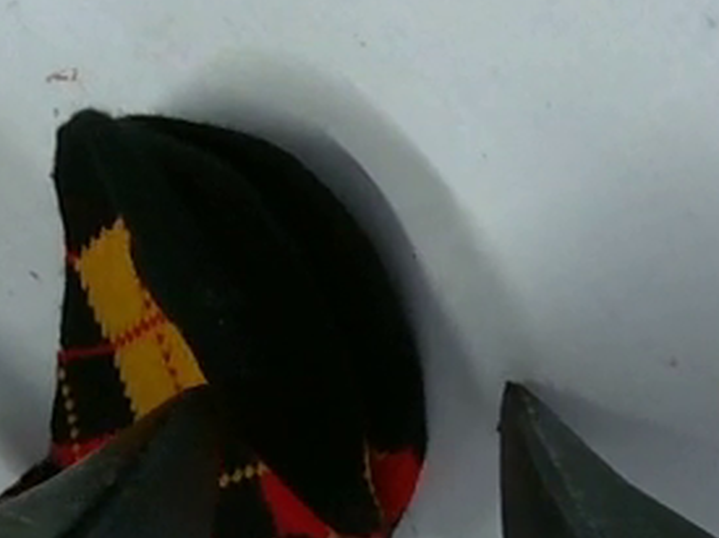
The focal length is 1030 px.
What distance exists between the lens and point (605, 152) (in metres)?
0.117

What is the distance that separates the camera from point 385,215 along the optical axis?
143 mm

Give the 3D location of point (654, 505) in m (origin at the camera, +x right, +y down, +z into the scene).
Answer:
(0.029, 0.023, 0.099)

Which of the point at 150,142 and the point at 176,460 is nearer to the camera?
the point at 176,460

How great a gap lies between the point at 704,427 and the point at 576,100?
0.046 meters

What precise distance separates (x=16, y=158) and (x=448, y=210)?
0.308 ft

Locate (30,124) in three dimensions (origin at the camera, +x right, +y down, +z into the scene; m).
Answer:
(-0.058, -0.025, 0.183)

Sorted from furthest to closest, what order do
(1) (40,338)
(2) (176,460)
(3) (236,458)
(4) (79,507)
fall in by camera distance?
(1) (40,338), (3) (236,458), (2) (176,460), (4) (79,507)

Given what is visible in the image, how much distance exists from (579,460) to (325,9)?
0.063 metres

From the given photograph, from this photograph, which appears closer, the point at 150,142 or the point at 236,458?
the point at 150,142

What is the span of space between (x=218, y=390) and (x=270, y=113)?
0.138ft

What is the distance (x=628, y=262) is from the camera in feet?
0.402

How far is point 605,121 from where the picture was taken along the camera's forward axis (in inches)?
4.52

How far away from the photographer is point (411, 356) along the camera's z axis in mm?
154

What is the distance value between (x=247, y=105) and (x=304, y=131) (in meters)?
0.010

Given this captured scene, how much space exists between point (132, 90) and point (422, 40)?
0.187ft

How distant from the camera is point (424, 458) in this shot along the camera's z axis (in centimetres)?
16.6

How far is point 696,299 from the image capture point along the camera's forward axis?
4.70 inches

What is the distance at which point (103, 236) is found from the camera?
0.538ft

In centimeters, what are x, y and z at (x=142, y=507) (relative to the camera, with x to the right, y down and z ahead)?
(-2.3, 2.5, 11.0)

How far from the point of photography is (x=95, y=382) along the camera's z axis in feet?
0.637

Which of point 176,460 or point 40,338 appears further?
point 40,338

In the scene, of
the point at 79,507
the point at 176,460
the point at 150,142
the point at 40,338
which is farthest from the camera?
the point at 40,338
